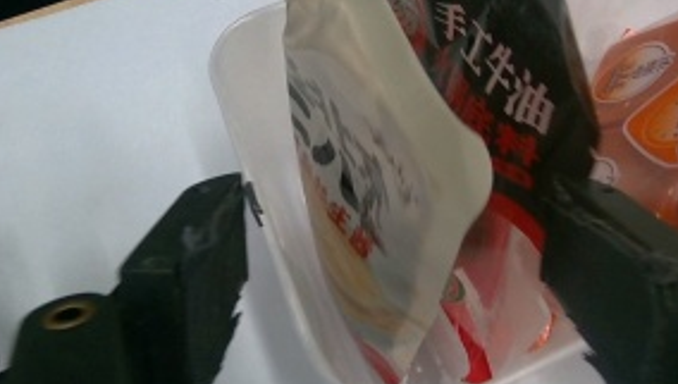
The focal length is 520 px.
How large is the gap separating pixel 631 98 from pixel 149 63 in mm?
257

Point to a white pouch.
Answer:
(373,170)

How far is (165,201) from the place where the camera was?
0.26 metres

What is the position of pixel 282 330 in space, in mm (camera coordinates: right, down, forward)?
(-24, 59, 225)

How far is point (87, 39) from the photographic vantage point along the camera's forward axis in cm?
32.5

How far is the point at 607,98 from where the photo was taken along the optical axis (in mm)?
225

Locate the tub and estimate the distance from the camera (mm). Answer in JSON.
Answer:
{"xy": [247, 58], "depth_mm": 194}

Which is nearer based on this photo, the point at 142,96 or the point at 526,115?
the point at 526,115

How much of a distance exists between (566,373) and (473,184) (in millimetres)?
163

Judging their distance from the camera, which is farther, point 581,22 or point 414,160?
point 581,22

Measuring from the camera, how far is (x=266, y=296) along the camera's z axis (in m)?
0.23

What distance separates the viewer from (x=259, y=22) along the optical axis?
0.19 m

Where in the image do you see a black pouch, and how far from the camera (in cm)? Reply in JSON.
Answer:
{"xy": [497, 75], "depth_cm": 11.0}

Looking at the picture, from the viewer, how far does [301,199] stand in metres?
0.25

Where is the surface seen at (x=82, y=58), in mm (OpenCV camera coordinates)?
(-156, -82, 317)

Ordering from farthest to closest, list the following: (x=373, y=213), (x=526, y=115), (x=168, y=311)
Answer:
(x=373, y=213) > (x=526, y=115) > (x=168, y=311)

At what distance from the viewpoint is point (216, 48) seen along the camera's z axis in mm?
180

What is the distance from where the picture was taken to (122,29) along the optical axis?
32.6 cm

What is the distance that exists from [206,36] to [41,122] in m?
0.10

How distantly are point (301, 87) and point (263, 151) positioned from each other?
0.14m
